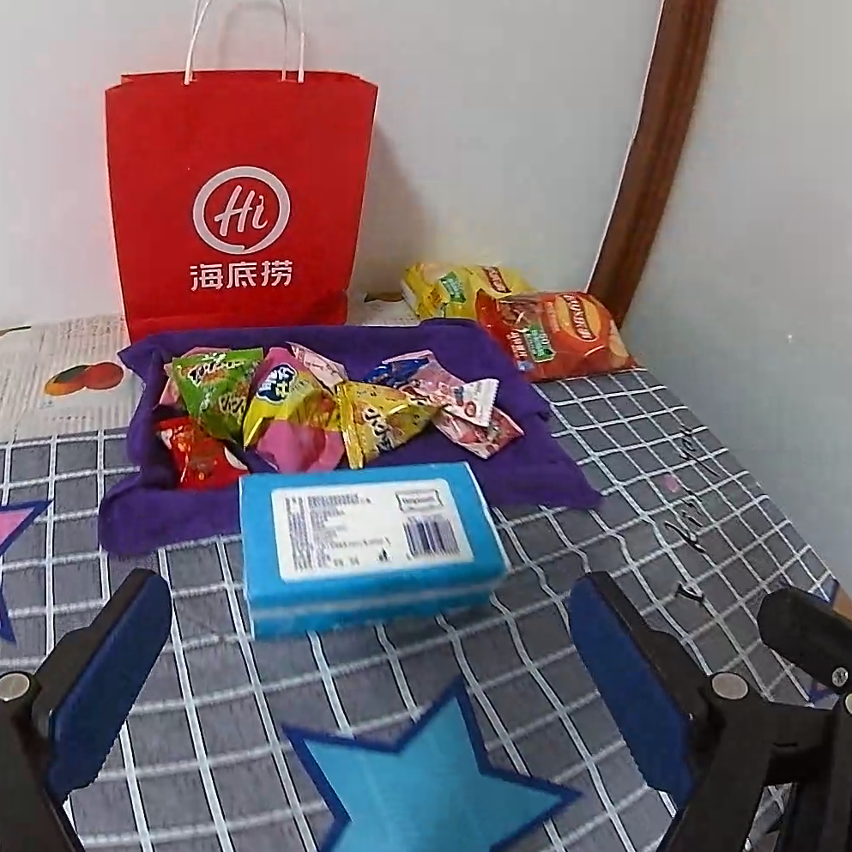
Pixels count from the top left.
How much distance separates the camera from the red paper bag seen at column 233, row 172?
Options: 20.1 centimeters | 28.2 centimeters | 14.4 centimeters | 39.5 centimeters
39.5 centimeters
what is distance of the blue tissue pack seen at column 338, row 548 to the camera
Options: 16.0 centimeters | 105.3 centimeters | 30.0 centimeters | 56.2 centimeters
30.0 centimeters
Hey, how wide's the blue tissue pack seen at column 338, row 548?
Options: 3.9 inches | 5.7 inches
3.9 inches
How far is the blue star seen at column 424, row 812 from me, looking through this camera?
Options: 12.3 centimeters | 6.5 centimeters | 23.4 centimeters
23.4 centimeters
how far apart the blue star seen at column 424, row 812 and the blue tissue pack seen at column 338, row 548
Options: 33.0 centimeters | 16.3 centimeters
16.3 centimeters
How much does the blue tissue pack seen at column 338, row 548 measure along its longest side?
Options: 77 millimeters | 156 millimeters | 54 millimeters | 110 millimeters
156 millimeters
